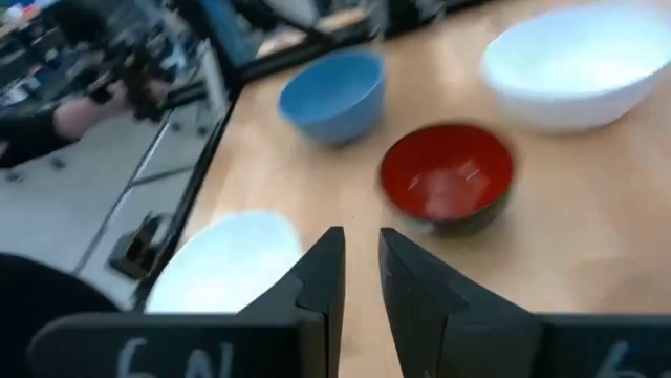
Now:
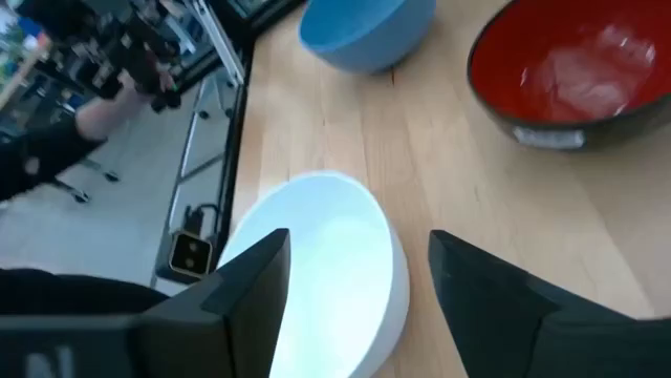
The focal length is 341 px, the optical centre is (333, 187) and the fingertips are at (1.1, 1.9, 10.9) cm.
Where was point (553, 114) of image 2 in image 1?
[425, 210]
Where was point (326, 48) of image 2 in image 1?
[297, 119]
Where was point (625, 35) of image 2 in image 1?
[476, 169]
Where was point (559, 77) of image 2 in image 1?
[435, 186]
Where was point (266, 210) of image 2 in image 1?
[217, 232]
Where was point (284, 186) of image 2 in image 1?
[237, 216]
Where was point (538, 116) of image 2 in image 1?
[415, 209]
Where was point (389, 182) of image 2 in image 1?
[316, 232]
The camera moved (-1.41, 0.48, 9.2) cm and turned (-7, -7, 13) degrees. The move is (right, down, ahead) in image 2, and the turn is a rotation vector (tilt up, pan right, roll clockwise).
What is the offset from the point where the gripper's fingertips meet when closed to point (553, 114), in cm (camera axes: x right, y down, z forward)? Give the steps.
Match in image 1: (425, 210)
Lens distortion: small
Without the rotation = (425, 210) rotated by (7, 7, -13) degrees = (470, 142)
Parallax in x = 470 - 553 = -83 px
Pixels from centre = 470 - 333 = 137 px
Depth = (focal length * move right - pixels from centre * move ahead) / parallax = (341 * (-1.41) - 137 * 9.2) / (-83) = (-480.81 - 1260.4) / (-83) = -1741.21 / (-83) = 21.0 cm
Right of the camera: about 13.7 cm
Down from the camera: about -4.5 cm
From the fingertips = (right, down, depth) - fingertips = (13.7, -4.5, 21.0) - (1.1, 1.9, 10.9) = (12.6, -6.4, 10.1) cm
Between the fingers? no
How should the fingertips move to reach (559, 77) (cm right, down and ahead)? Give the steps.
Match in image 1: (435, 186)
Lens distortion: small
Without the rotation = (435, 186) rotated by (7, 7, -13) degrees = (476, 114)
Parallax in x = 476 - 559 = -83 px
Pixels from centre = 476 - 333 = 143 px
Depth = (focal length * move right - pixels from centre * move ahead) / parallax = (341 * (-1.41) - 143 * 9.2) / (-83) = (-480.81 - 1315.6) / (-83) = -1796.41 / (-83) = 21.6 cm
Right of the camera: about 14.5 cm
Down from the camera: about -7.1 cm
From the fingertips = (right, down, depth) - fingertips = (14.5, -7.1, 21.6) - (1.1, 1.9, 10.9) = (13.4, -9.0, 10.7) cm
Between the fingers? no
